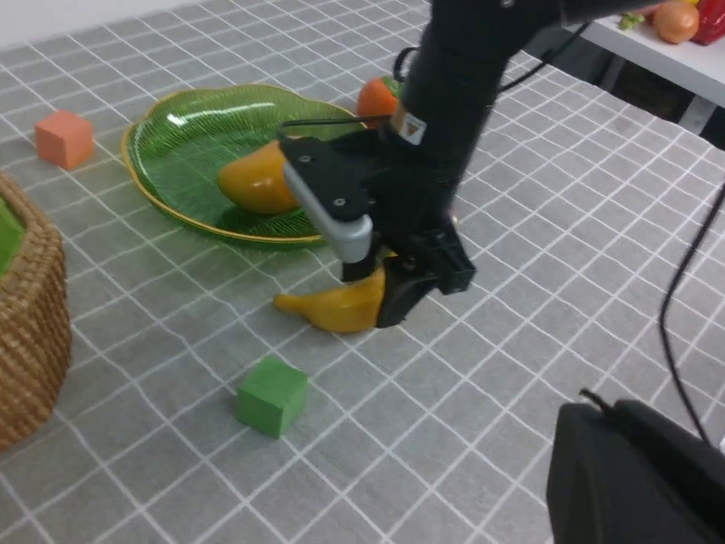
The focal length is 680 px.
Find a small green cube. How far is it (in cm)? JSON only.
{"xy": [273, 390], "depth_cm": 46.0}
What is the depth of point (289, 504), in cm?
44.5
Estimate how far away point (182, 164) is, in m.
0.684
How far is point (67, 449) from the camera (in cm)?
44.2
